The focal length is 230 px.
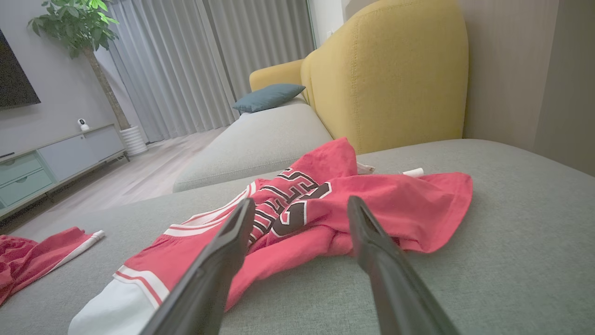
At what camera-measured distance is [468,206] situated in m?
0.245

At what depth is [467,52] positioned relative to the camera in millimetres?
515

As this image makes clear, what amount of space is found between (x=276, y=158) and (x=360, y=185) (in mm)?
466

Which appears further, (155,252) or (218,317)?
(155,252)

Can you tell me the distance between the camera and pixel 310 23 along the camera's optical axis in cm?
324.1

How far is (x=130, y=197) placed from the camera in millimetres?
1671

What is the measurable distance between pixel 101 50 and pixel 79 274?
168.98 inches

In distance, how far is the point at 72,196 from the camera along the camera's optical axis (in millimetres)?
2041

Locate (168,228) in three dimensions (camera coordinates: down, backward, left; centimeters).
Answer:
(6.0, -32.4, 18.3)

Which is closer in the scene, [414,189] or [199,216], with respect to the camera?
[414,189]

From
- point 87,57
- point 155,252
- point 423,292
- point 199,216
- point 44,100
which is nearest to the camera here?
point 423,292

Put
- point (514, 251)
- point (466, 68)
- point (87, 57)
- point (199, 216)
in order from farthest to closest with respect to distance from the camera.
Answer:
point (87, 57) → point (466, 68) → point (199, 216) → point (514, 251)

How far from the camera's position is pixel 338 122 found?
73.1 centimetres

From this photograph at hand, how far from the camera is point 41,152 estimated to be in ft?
6.011

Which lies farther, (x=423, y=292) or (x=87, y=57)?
(x=87, y=57)

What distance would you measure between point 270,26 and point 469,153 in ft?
12.142

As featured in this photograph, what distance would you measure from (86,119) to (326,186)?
3.709 m

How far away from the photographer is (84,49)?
264.7cm

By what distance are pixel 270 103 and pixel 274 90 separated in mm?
170

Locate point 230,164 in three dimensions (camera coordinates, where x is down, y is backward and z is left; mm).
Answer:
(-68, -707, 206)

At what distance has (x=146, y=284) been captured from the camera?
23.4cm

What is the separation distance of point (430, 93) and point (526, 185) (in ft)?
1.141

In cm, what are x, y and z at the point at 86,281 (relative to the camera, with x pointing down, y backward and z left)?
(12.4, -28.7, 27.5)
